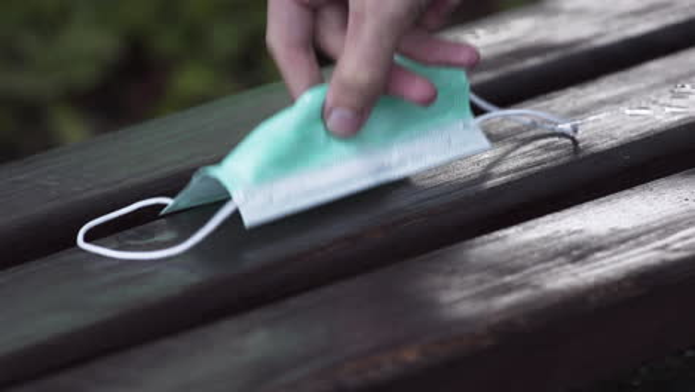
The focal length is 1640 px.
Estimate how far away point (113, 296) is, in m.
0.910
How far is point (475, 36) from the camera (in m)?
1.292
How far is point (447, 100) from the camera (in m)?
1.051
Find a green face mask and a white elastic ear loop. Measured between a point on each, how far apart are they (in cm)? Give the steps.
Green face mask: at (322, 158), depth ≈ 99.7 cm
White elastic ear loop: at (159, 253), depth ≈ 94.2 cm
Offset in the image plane ≈ 10.9 cm
Depth offset = 99.7 − 94.2 = 5.5 cm
Distance = √(offset in the image plane² + depth offset²) = √(10.9² + 5.5²) = 12.2 cm
